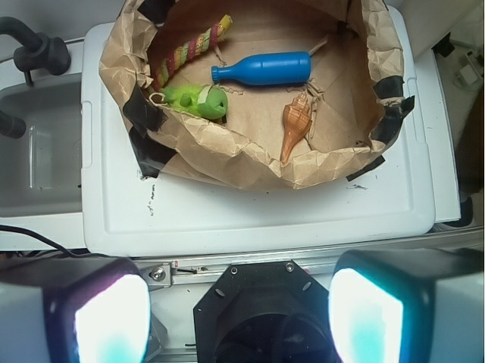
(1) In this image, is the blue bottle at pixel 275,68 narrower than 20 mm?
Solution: no
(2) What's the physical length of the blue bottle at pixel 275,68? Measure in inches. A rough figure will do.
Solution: 5 in
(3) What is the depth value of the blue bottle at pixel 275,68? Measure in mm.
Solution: 281 mm
